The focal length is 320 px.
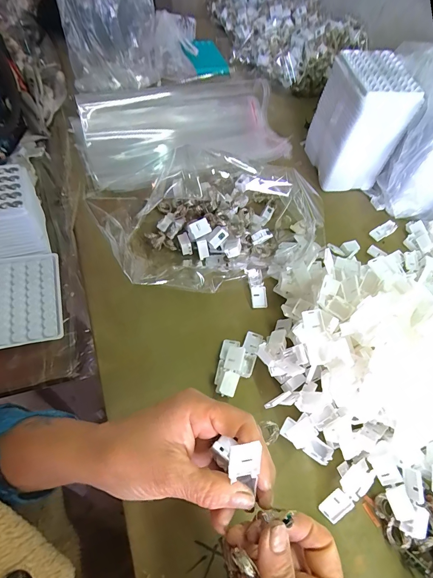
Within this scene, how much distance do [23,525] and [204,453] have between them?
0.472 feet

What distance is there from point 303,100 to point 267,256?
503 millimetres

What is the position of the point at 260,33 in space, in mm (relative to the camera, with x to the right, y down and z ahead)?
(99, -549, 740)

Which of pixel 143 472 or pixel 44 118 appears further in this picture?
pixel 44 118

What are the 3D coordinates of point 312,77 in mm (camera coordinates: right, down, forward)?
(204, -438, 699)

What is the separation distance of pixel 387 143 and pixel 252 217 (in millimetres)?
251

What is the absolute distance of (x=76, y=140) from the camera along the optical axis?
0.570 meters

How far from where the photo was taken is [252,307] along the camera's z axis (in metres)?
0.405

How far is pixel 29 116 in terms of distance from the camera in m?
0.562

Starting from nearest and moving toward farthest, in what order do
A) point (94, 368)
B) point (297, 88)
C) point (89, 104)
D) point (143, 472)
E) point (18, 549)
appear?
point (143, 472)
point (18, 549)
point (94, 368)
point (89, 104)
point (297, 88)

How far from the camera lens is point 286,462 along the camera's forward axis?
0.987 feet

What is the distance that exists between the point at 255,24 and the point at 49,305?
0.767 meters

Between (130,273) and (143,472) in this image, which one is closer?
(143,472)

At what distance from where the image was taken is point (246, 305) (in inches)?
15.91

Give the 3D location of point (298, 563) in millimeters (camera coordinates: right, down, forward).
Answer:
(56, 186, 203)

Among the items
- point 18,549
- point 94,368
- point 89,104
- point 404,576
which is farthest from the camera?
point 89,104

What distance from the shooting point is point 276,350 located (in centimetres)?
34.9

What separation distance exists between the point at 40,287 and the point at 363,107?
49.0 centimetres

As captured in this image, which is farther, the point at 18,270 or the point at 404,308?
the point at 18,270

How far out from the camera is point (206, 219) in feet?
1.426

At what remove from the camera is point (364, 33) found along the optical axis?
71.9cm

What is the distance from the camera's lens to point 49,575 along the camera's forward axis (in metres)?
0.226

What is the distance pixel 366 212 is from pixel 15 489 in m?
0.575
